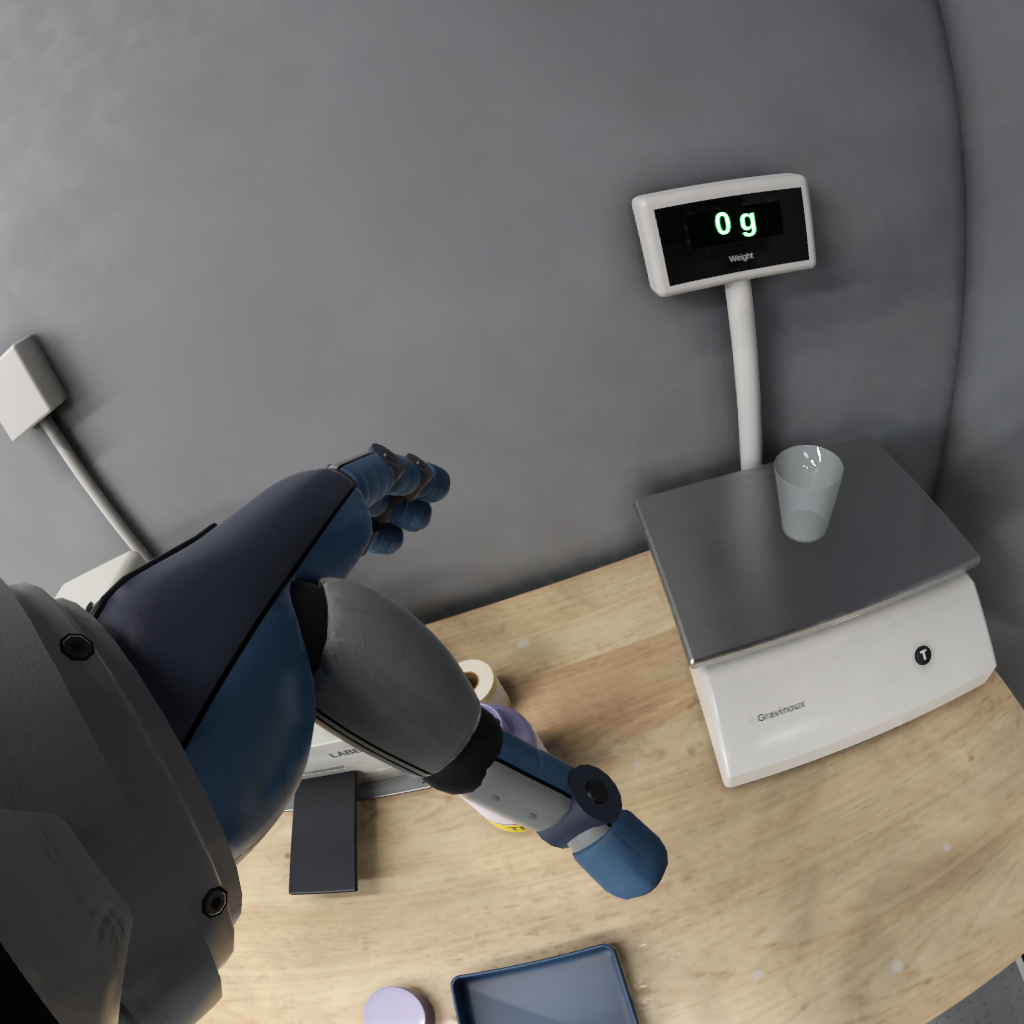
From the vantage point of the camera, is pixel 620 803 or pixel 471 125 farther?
pixel 471 125

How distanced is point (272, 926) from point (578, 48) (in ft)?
2.97

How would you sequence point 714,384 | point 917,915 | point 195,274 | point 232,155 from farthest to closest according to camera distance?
point 714,384
point 195,274
point 232,155
point 917,915

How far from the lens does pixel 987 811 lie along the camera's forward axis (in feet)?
0.88

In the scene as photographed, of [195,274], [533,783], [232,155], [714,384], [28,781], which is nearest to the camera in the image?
[28,781]

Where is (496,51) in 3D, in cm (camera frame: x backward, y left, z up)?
(-32.8, 1.3, 39.9)

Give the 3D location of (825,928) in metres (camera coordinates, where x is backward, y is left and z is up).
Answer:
(-0.268, -0.250, -0.332)

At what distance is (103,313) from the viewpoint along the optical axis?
39.3cm

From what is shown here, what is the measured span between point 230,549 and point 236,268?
46.1cm

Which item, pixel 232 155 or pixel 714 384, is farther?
pixel 714 384

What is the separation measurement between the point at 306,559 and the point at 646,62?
51.9 centimetres

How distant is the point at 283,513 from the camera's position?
0.290 feet

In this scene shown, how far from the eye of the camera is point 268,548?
7.8 cm

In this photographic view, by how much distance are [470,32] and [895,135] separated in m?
0.49

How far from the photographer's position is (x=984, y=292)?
47.2 centimetres

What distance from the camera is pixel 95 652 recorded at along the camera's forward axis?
4.1 centimetres

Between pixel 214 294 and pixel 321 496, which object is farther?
pixel 214 294

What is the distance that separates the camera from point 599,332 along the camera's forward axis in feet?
1.65

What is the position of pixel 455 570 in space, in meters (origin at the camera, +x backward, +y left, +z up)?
(-0.660, 0.072, -0.075)

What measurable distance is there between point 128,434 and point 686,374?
635mm

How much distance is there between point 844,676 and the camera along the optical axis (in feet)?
1.23

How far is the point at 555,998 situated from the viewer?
291mm

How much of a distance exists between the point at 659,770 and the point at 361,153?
0.62 metres
